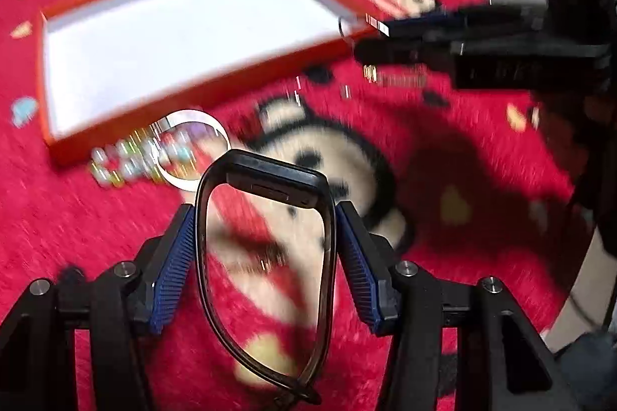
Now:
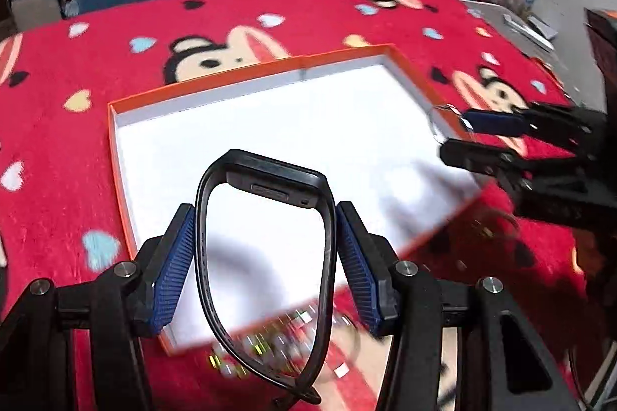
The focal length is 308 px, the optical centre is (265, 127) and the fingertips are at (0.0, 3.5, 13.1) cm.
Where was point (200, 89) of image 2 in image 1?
out of view
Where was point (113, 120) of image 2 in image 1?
[42, 23]
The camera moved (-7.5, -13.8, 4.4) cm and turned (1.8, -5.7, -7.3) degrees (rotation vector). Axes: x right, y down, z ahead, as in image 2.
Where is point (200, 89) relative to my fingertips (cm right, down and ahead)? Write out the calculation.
Same point in image 1: out of view, so can't triangulate
Estimated depth: about 31.0 cm
Right of the camera: about -6.7 cm
Down from the camera: about -3.9 cm
Offset = (right, down, depth) - fingertips = (-6.7, -3.9, 31.0) - (0.0, 3.5, 13.1) = (-6.7, -7.4, 17.9) cm
Between the fingers? no
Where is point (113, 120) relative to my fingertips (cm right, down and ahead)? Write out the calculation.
Same point in image 1: (42, 23)
Lens distortion: too large to triangulate
Estimated depth: about 26.5 cm
Right of the camera: about -14.3 cm
Down from the camera: about -0.6 cm
Offset = (right, down, depth) - fingertips = (-14.3, -0.6, 26.5) - (0.0, 3.5, 13.1) = (-14.3, -4.1, 13.4) cm
Between the fingers? no
